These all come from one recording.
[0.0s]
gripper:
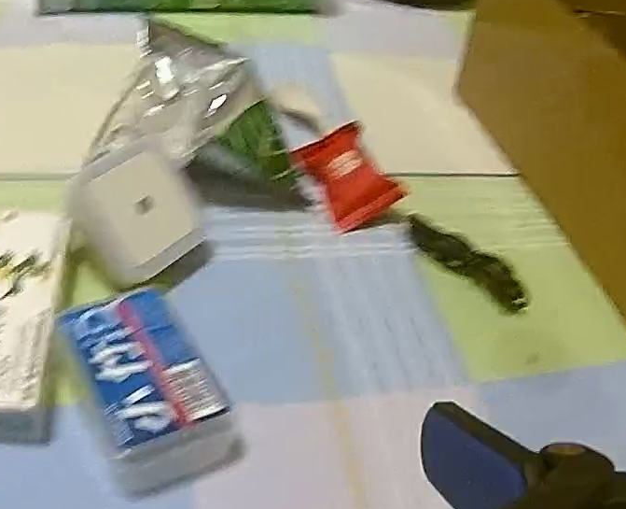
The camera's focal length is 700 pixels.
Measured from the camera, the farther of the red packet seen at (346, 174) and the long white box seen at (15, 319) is the red packet.
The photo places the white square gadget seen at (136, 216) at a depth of 0.341 m.
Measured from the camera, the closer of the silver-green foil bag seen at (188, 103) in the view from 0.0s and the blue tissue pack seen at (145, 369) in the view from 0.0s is the blue tissue pack.
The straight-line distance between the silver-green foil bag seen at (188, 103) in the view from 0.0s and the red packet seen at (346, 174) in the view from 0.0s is 0.105 m.
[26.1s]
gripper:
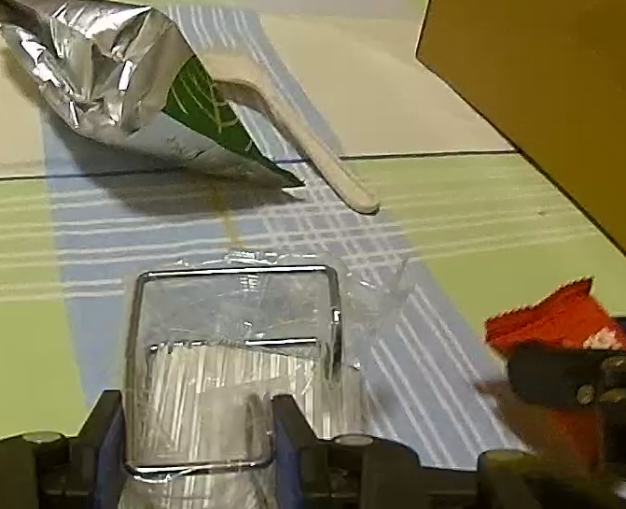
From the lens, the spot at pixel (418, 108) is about 0.401 m away.
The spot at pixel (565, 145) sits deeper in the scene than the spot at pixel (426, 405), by 0.124 m.
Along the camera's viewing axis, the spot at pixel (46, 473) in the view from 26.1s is 0.101 m out.
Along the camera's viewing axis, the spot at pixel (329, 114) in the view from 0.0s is 0.511 m out.
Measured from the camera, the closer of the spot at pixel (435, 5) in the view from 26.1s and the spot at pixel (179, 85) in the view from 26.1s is the spot at pixel (179, 85) in the view from 26.1s.
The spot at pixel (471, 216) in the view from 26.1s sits 0.328 m from the camera.
